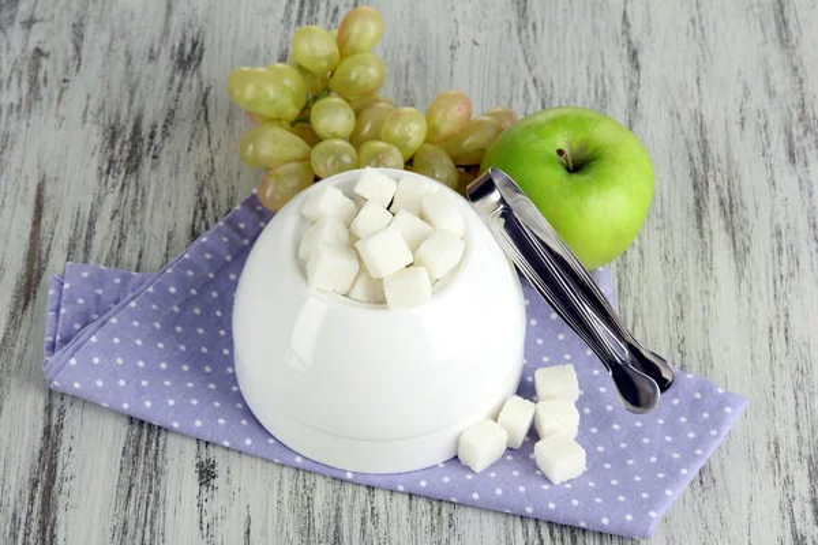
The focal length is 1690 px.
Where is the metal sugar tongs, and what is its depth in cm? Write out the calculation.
Location: (567, 288)
Endpoints: (480, 176), (657, 402)
Span in pixels = sqrt((657 - 480)**2 + (402 - 176)**2) = 287 px
Actual span ~ 11.8 cm
Depth = focal length * actual span / span in pixels = 1690 * 11.8 / 287 = 69.5 cm
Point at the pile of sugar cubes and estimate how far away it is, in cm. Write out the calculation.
Location: (382, 239)
Endpoints: (300, 244), (462, 235)
Span in pixels = sqrt((462 - 300)**2 + (244 - 235)**2) = 162 px
Actual span ~ 6.3 cm
Depth = focal length * actual span / span in pixels = 1690 * 6.3 / 162 = 65.7 cm
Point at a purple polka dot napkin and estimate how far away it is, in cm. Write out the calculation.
Location: (202, 397)
Endpoints: (49, 315), (698, 468)
Span in pixels = sqrt((698 - 49)**2 + (468 - 315)**2) = 667 px
Actual span ~ 27.6 cm
Depth = focal length * actual span / span in pixels = 1690 * 27.6 / 667 = 69.9 cm
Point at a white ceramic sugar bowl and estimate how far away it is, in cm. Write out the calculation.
Location: (375, 352)
Endpoints: (236, 346), (522, 354)
Span in pixels = sqrt((522 - 236)**2 + (354 - 346)**2) = 286 px
Actual span ~ 11.2 cm
Depth = focal length * actual span / span in pixels = 1690 * 11.2 / 286 = 66.2 cm
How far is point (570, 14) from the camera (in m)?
0.88
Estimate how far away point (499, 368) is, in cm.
67.4
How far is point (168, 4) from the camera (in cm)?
87.8
